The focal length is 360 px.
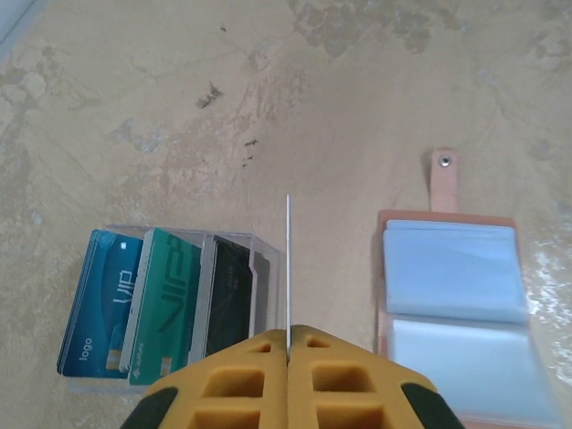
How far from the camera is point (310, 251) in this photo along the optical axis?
0.945 ft

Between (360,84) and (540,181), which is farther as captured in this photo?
(360,84)

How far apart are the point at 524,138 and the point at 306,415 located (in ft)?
1.139

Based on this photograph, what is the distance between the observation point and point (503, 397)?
0.229 metres

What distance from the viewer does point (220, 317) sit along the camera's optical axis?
0.227m

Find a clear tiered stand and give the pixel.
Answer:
[267, 292]

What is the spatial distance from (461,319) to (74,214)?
1.089 ft

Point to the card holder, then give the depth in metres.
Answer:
(461, 315), 0.250 metres

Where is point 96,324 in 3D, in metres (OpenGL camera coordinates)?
(-0.113, -0.066, -0.210)

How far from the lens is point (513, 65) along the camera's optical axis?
1.139ft

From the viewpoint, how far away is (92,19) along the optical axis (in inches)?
16.92

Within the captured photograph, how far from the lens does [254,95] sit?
359 millimetres

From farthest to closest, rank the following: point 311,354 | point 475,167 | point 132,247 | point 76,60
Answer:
point 76,60 → point 475,167 → point 132,247 → point 311,354

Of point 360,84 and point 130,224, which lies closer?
point 130,224

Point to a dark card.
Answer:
(288,259)

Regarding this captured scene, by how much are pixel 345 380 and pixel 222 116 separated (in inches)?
12.47

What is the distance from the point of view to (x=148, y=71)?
38.5 cm

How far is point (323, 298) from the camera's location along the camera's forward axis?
10.70 inches

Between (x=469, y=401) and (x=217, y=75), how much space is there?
0.360 m

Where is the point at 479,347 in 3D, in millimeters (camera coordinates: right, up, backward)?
(131, -90, -242)
